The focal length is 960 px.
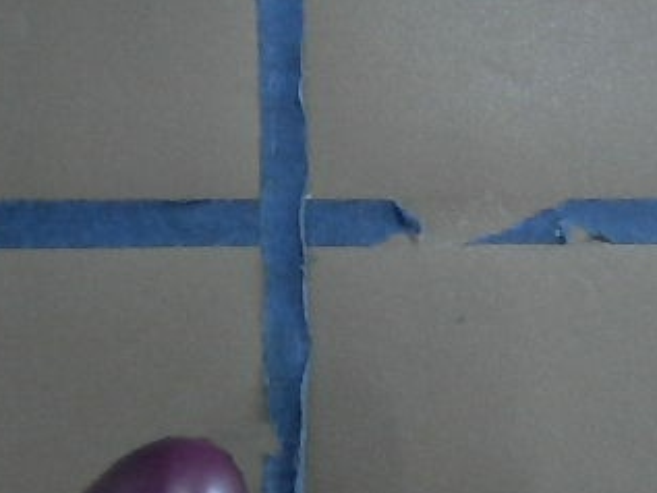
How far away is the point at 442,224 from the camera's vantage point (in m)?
0.20

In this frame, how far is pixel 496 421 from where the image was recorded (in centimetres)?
19.2

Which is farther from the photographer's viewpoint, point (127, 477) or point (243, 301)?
point (243, 301)

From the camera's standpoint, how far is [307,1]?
21.1 centimetres

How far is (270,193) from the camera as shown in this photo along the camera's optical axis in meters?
0.20

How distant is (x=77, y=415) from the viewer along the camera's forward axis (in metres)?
0.19

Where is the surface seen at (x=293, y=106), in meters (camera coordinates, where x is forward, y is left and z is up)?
(0.206, 0.007, 0.030)

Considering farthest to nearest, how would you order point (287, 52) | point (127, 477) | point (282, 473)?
point (287, 52) → point (282, 473) → point (127, 477)

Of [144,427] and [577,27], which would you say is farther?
[577,27]

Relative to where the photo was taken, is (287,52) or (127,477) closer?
(127,477)

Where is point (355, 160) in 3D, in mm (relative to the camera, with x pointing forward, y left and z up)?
(204, -6, 18)

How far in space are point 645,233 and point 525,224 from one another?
1.03 inches

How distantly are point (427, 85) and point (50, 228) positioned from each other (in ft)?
0.28

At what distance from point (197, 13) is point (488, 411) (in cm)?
10.4

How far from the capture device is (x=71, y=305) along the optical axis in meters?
0.19

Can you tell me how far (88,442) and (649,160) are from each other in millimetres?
131

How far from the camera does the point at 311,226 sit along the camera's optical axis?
0.656ft

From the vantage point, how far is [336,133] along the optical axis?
20.5 centimetres

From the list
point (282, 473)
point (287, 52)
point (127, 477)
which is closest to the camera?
point (127, 477)

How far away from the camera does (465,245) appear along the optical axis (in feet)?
0.66

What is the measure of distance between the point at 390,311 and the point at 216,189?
1.73 inches

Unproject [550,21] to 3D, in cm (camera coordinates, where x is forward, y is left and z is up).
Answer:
(21.3, -4.9, 4.9)

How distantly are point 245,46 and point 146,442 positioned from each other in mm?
85
